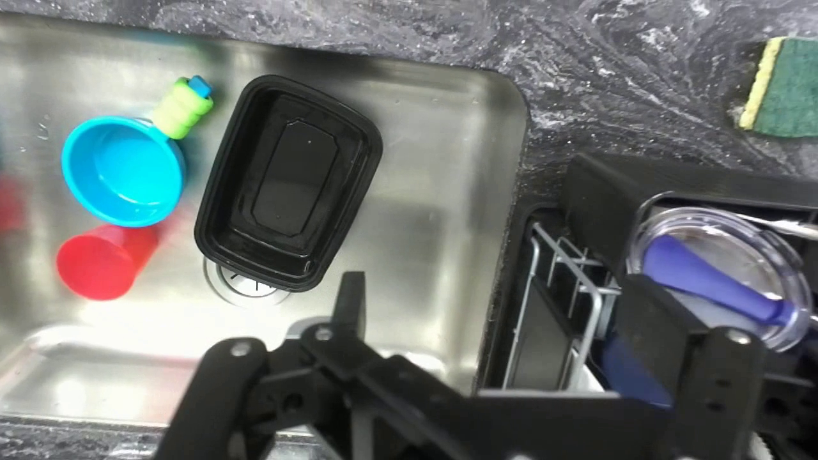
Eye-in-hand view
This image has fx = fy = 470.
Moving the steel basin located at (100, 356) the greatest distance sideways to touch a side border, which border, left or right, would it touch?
Right

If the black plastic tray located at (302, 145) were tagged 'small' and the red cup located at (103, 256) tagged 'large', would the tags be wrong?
Yes

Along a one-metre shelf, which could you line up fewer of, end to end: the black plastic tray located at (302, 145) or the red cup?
The black plastic tray

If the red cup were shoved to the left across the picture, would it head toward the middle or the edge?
The edge

